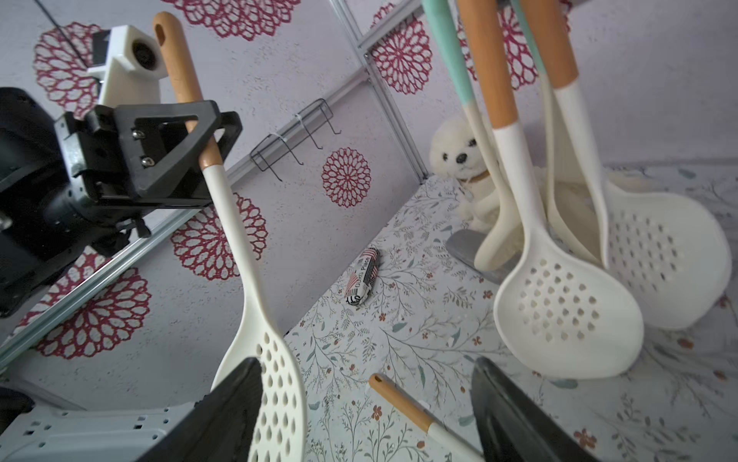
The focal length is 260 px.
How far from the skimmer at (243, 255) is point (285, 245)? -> Approximately 0.567 m
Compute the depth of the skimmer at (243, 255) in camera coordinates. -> Approximately 0.180 m
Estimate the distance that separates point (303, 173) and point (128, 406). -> Approximately 0.653 m
